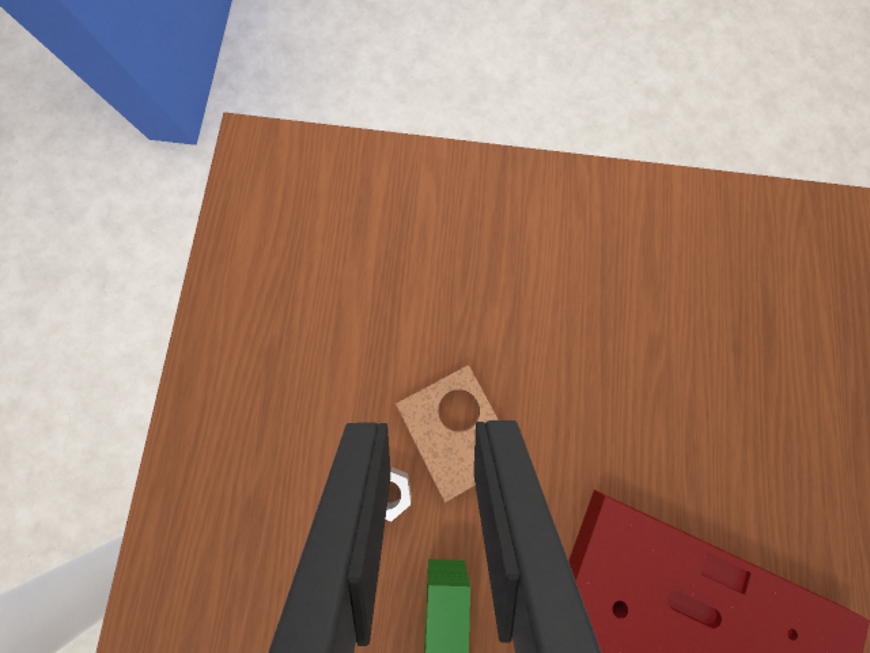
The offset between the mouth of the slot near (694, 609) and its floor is 0.5 cm.
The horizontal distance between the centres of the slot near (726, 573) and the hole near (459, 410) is 22.7 cm.
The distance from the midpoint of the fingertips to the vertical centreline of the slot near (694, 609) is 24.1 cm.
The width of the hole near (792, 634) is 0.8 cm.
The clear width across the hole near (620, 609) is 1.2 cm.
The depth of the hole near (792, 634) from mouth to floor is 0.4 cm.
